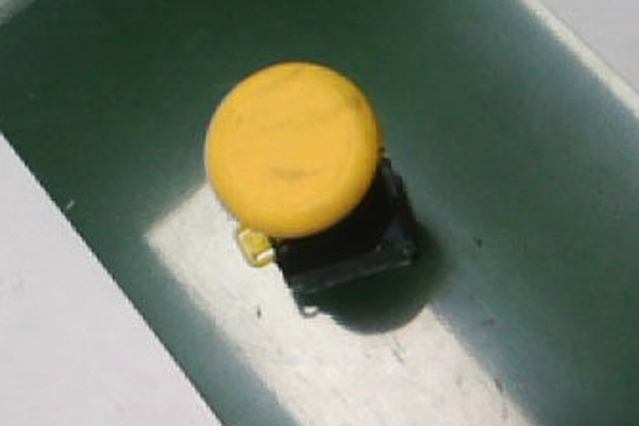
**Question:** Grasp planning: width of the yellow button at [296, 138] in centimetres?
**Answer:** about 3.7cm

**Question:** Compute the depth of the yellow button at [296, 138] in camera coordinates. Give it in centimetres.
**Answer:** about 19.5cm

